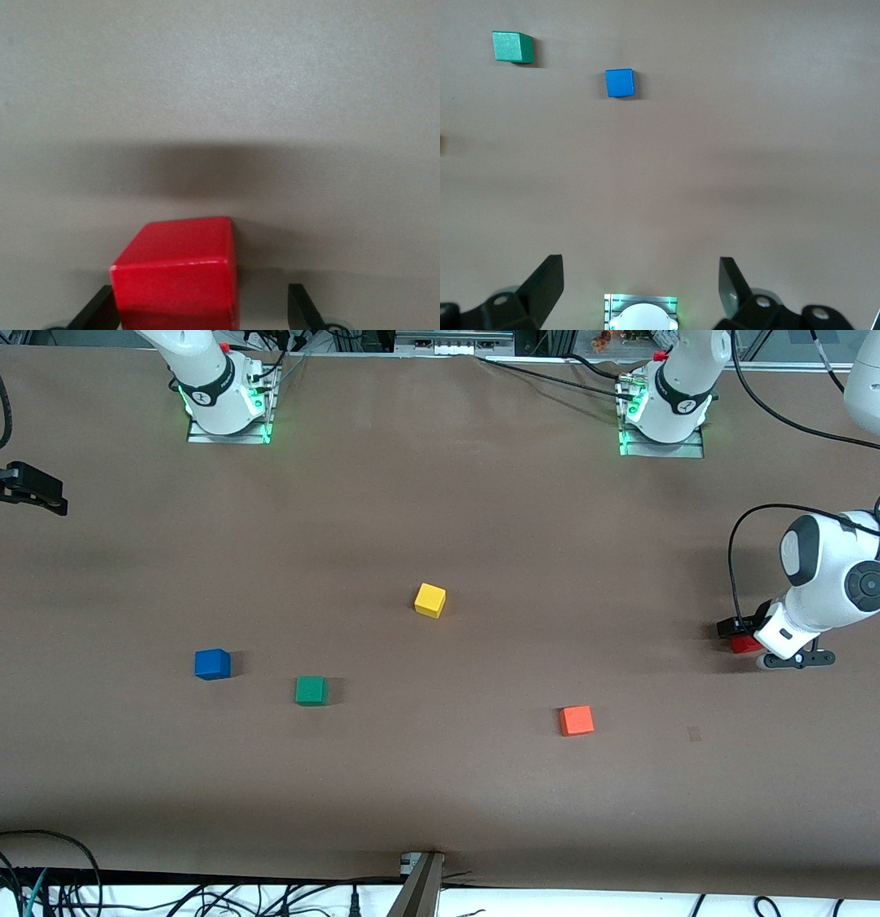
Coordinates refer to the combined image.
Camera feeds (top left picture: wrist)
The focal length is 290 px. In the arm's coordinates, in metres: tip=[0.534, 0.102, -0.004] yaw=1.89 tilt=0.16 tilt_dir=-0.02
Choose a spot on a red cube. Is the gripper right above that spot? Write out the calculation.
Red cube: at (176, 297)
Going straight down, the gripper lands at: (203, 291)
Error right in the image ≈ -0.005 m
Error up in the image ≈ 0.026 m (as if seen from straight overhead; perspective puts the point's pixel below the landing spot)
Image right, in the arm's axes = (cos(yaw), sin(yaw)) = (cos(1.89), sin(1.89)) = (-0.314, 0.949)
Image up, in the arm's axes = (-sin(yaw), cos(yaw)) = (-0.949, -0.314)
Move = error right * image right + error up * image up = -0.005 * (-0.314, 0.949) + 0.026 * (-0.949, -0.314) = (-0.023, -0.013) m
Goal = tip + move = (0.534, 0.102) + (-0.023, -0.013) = (0.511, 0.089) m
Length of the move = sqrt((-0.023)^2 + (-0.013)^2) = 0.026 m
Lined up (within 0.02 m)? 0.026 >= 0.02, so no
